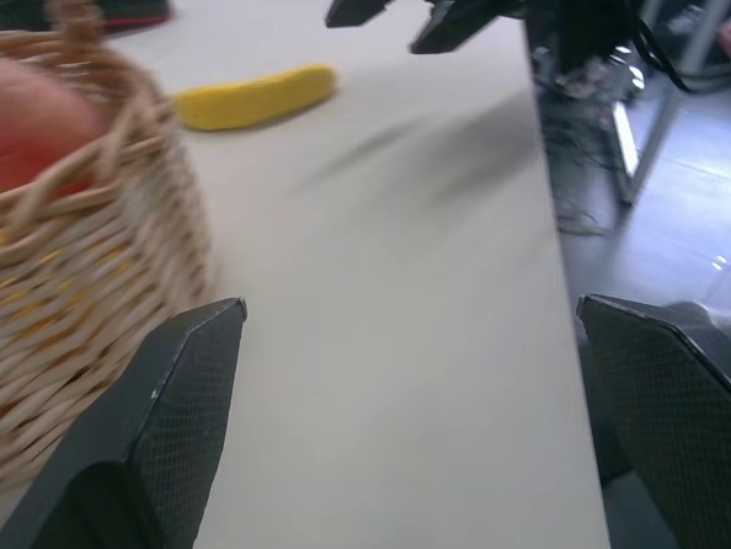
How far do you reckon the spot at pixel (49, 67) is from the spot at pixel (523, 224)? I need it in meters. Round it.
0.25 m.
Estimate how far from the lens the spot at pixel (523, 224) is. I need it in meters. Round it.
0.28 m.
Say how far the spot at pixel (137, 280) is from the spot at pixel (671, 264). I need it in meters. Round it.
1.31 m.
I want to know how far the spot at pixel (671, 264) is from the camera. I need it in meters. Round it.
1.18 m.
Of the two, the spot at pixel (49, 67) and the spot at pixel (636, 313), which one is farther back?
The spot at pixel (49, 67).
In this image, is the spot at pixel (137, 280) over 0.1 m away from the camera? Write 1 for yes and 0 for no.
1
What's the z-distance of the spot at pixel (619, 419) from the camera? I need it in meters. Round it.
0.09 m.
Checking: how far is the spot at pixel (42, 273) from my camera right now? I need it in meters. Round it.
0.13 m.
